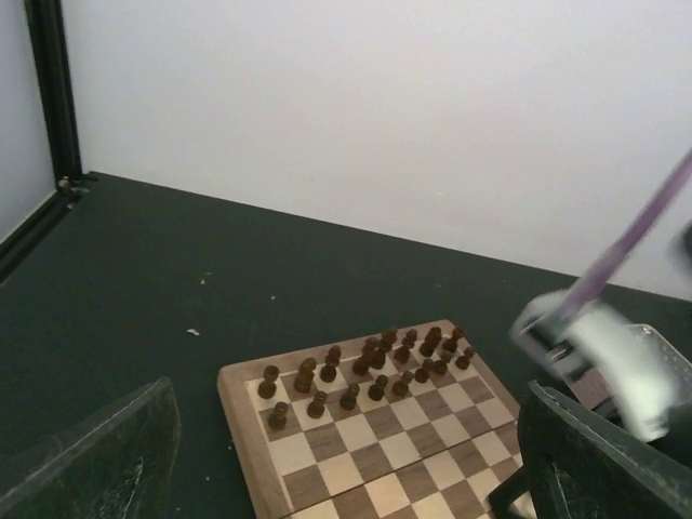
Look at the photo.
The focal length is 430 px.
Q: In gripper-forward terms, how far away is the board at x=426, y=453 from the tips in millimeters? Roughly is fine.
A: 198 mm.
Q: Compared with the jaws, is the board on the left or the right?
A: Right.
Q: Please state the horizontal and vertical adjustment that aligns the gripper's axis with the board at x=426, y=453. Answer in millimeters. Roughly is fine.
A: Right: 68 mm / down: 249 mm.
